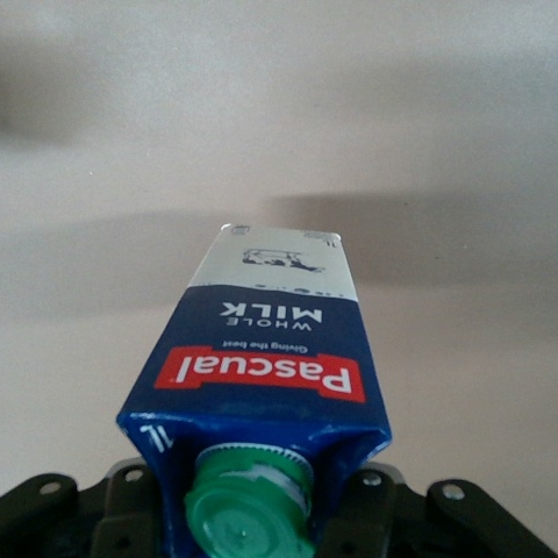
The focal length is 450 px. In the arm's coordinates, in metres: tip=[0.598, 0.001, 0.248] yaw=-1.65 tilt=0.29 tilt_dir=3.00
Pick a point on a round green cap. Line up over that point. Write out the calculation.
Round green cap: pixel (248, 499)
Spot straight below the gripper: (282, 247)
Gap right in the picture ~ 0.002 m
Gap up in the picture ~ 0.033 m (measured parallel to the ground, though from here the point appears below the landing spot)
Picture right, in the arm's axes = (cos(yaw), sin(yaw)) = (cos(-1.65), sin(-1.65)) = (-0.079, -0.997)
Picture up, in the arm's axes = (-sin(yaw), cos(yaw)) = (0.997, -0.079)
Move = gap right * picture right + gap up * picture up = 0.002 * (-0.079, -0.997) + 0.033 * (0.997, -0.079) = (0.033, -0.005) m
Goal = tip + move = (0.598, 0.001) + (0.033, -0.005) = (0.631, -0.004) m
Length of the move = sqrt(0.033**2 + (-0.005)**2) = 0.033 m
Already lined up (within 0.02 m)? 0.033 >= 0.02, so no
